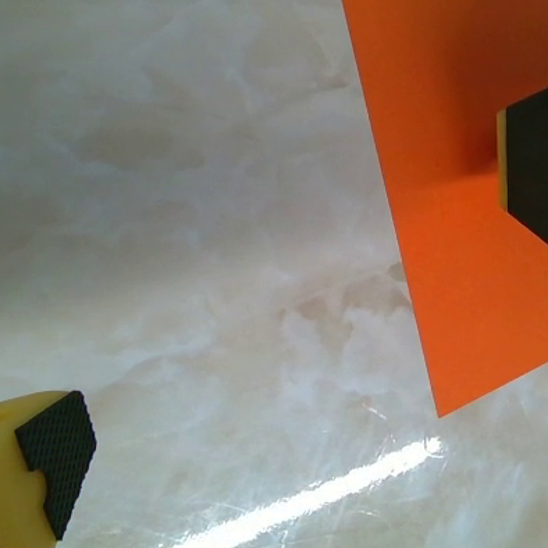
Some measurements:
The sheet at (476, 66): lateral and vertical shift needed to align the TCP? Roughly is fine.
Right by 5 cm, up by 3 cm.
How far to go forward till I'm level with the sheet at (476, 66)? Roughly is fine.
About 15 cm.
